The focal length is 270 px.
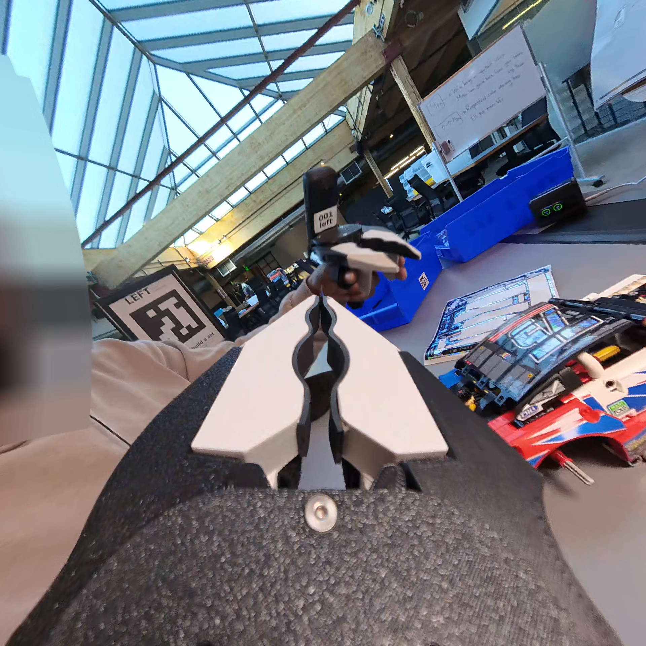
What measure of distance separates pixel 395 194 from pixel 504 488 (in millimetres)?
4969

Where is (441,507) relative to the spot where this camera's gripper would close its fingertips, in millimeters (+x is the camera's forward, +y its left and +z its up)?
(-102, -22, -49)

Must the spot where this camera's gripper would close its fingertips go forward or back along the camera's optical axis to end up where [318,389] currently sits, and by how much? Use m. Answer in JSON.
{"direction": "forward", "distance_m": 0.340}

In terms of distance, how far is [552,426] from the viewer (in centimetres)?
16.6

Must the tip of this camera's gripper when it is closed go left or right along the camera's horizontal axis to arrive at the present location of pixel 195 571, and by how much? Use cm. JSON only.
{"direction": "left", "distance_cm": 2.0}

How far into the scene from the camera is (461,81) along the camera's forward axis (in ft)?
7.892

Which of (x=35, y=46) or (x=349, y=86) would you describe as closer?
(x=35, y=46)

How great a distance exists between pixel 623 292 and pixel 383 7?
6107mm

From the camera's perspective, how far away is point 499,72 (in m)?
2.335

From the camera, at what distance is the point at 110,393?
343mm

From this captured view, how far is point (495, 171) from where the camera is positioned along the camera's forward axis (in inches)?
143.07

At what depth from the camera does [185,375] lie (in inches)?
18.15

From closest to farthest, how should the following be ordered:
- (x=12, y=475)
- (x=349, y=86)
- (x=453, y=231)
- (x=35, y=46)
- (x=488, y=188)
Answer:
(x=12, y=475) < (x=453, y=231) < (x=488, y=188) < (x=35, y=46) < (x=349, y=86)

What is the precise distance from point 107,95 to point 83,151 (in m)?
1.014

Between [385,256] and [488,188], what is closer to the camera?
[385,256]

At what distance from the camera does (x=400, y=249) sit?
30.9 centimetres

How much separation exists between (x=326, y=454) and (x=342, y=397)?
1.022 ft

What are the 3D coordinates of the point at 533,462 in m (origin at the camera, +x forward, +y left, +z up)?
(0.164, -0.127, -0.084)

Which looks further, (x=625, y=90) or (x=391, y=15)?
(x=391, y=15)

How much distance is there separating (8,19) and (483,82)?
5303mm

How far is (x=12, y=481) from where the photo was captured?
223 millimetres

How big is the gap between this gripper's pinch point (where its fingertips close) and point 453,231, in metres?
0.580

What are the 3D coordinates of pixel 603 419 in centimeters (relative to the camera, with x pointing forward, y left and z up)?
(15.9, -16.5, -5.7)

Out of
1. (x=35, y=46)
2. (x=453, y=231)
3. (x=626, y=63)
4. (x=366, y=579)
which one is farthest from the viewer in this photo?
(x=35, y=46)

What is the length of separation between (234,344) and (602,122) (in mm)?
6074

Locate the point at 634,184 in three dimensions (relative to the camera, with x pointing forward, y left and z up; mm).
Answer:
(474, -545, 242)

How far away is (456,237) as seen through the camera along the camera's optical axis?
61.8 cm
